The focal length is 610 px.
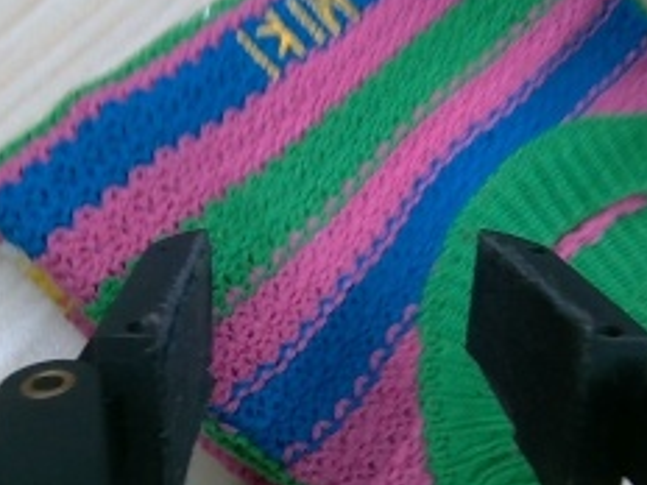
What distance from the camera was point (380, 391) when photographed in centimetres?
12.0

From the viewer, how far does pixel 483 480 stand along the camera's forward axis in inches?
4.82

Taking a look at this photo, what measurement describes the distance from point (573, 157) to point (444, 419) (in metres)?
0.073

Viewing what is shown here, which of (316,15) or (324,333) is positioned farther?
(316,15)

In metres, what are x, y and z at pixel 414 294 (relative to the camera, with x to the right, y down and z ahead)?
(0.019, 0.011, 0.129)

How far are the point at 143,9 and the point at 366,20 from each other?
0.212 feet

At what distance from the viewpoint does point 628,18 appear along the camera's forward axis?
17.0 cm

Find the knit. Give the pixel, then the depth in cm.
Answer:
(355, 171), 13.9 cm

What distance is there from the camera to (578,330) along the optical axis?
0.240 feet

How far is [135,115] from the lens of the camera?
0.400ft

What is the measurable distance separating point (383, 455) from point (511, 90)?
3.74 inches

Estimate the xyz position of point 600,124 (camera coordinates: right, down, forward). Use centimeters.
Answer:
(7.0, -3.0, 15.7)

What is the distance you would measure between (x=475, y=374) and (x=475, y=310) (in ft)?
0.087

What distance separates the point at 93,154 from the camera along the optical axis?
0.117 metres

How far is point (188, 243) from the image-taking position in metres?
0.092

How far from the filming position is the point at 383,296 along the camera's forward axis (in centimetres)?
12.7

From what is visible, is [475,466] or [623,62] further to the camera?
[623,62]
